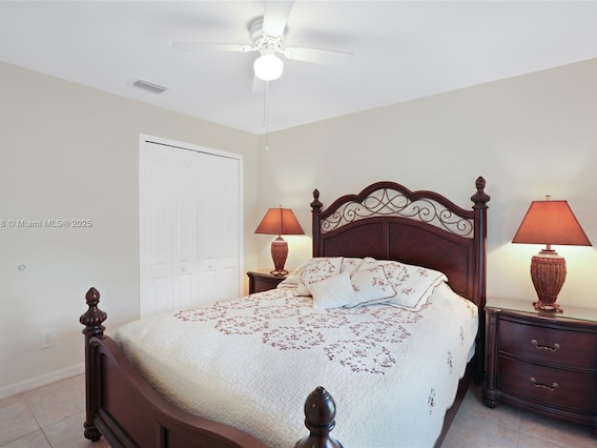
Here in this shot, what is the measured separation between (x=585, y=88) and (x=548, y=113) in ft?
0.81

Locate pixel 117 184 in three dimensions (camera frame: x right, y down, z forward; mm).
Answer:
(-1665, -362, 2979)

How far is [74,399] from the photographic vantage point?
2.38m

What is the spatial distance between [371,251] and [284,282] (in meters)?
0.88

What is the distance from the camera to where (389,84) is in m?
2.75

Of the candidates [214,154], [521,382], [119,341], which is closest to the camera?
[119,341]

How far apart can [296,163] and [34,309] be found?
9.26ft

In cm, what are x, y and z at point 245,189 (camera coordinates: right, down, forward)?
(-68, -44, 416)

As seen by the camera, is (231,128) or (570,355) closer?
(570,355)

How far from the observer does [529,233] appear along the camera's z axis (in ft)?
7.33

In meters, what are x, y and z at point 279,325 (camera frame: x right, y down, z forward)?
(-0.11, 0.57, 1.85)

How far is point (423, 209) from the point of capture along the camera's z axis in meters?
2.99

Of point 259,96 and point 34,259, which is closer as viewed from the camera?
point 34,259

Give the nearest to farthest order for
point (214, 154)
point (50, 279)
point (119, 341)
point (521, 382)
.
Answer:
point (119, 341), point (521, 382), point (50, 279), point (214, 154)

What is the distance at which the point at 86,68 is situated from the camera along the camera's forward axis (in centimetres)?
246

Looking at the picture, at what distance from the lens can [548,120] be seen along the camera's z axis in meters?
2.46

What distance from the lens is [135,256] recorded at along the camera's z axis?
310 centimetres

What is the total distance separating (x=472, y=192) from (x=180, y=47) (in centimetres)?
243

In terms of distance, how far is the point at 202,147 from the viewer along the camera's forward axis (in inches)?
143

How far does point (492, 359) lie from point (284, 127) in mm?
3095

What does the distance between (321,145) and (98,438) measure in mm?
3135

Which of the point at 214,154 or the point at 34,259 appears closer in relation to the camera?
the point at 34,259

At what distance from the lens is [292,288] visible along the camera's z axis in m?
2.94
